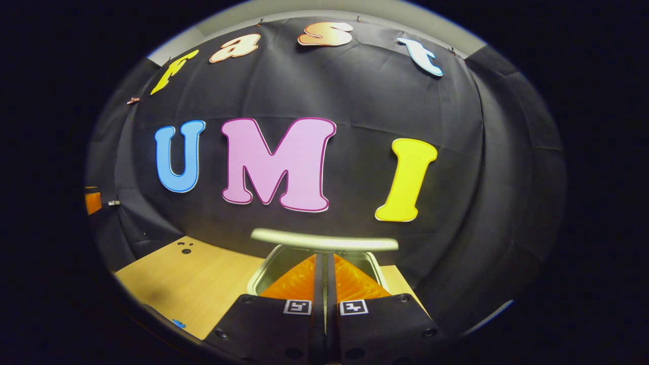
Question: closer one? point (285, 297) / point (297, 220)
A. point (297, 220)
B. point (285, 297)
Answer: B

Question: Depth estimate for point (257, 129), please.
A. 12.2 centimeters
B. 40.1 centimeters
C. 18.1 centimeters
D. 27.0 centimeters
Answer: B

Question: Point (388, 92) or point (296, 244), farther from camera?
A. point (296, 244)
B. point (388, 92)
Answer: B

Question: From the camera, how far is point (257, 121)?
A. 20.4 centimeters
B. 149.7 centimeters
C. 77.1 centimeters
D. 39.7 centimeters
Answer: D

